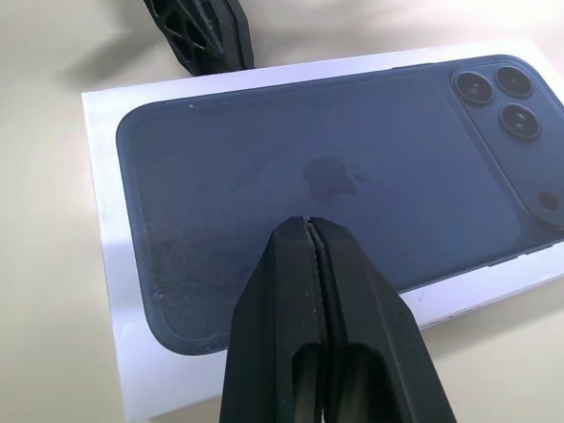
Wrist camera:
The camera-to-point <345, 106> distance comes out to 124 millimetres.
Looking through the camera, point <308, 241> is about 84 millimetres away.
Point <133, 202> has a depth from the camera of 97 millimetres.
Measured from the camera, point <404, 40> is 182 millimetres away.
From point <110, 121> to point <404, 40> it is 143 millimetres.
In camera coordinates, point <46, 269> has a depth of 113 millimetres.
